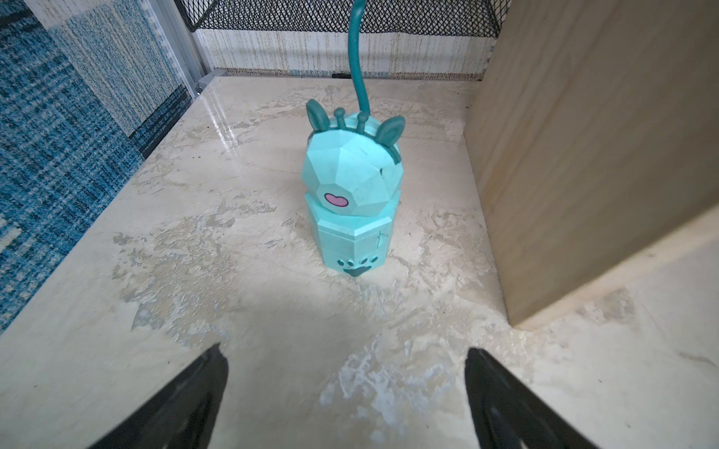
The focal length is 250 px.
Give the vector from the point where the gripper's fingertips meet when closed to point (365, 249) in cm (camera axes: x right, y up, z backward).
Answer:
(1.1, 3.2, -6.5)

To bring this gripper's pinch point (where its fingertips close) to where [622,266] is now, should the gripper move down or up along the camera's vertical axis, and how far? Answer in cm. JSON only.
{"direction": "up", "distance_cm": 3.4}

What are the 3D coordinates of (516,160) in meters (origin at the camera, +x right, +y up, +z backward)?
(0.114, 0.036, -0.169)

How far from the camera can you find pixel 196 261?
196 mm

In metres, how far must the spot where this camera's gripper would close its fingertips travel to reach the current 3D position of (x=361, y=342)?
0.066

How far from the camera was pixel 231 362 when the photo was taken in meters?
0.152

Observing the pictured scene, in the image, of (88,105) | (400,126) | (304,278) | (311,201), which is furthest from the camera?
(88,105)

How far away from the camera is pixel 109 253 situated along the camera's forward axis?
0.203 meters

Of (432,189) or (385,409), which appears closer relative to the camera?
(385,409)

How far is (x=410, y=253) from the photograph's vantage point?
193mm

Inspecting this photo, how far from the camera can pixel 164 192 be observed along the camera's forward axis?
0.246 metres

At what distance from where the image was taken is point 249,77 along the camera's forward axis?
1.244 ft

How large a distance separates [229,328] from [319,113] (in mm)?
139

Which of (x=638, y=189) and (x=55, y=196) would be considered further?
(x=55, y=196)

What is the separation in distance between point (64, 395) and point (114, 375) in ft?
0.086

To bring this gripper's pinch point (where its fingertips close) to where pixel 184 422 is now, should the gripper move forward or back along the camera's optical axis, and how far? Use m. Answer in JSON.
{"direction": "back", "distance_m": 0.027}

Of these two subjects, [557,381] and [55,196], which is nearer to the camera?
[557,381]

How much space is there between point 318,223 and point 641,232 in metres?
0.134

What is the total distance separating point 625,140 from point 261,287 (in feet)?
0.662

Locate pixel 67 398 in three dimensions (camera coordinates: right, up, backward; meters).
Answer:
(-0.162, -0.099, -0.145)

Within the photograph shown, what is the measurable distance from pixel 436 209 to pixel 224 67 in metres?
0.404

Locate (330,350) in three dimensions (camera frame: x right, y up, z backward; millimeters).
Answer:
(-11, -76, -155)

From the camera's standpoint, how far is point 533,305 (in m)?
0.141

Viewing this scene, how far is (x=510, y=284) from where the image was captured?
0.535 ft

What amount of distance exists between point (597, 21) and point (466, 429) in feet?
0.637

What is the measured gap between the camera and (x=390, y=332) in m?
0.160

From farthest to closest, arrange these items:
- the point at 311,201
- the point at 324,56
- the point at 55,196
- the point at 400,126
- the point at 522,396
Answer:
the point at 324,56 > the point at 55,196 > the point at 311,201 > the point at 400,126 > the point at 522,396
